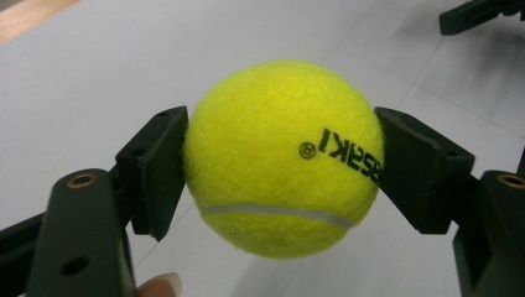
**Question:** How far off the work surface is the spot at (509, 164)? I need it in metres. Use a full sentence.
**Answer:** The spot at (509, 164) is 0.000 m above the work surface.

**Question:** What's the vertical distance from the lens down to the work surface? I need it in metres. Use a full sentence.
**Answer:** The camera is 0.208 m above the work surface.

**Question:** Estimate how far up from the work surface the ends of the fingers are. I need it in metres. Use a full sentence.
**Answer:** The tool tip's height over the work surface is 0.117 m.

